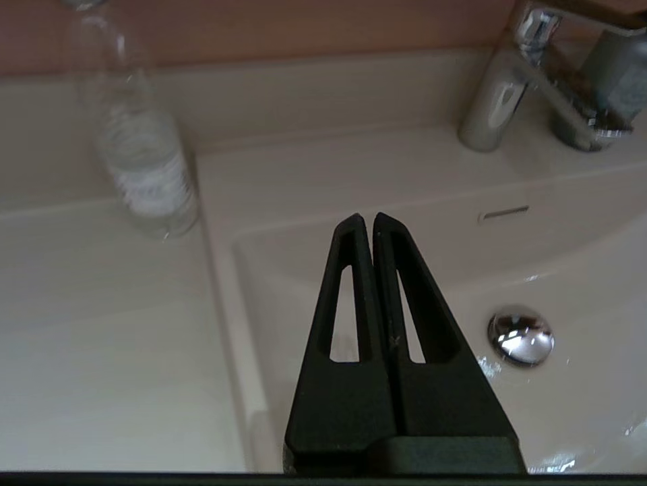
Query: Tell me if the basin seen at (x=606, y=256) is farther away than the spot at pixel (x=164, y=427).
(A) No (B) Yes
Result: B
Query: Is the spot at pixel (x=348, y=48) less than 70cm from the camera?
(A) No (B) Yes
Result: B
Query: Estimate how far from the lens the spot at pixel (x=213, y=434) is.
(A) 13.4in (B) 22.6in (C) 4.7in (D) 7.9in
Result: A
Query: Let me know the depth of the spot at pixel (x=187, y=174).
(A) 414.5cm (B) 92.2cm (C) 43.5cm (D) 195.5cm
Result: C
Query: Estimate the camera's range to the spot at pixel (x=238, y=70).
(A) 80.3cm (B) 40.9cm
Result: B
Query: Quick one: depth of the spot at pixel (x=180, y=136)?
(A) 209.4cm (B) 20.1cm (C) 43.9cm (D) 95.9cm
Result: C
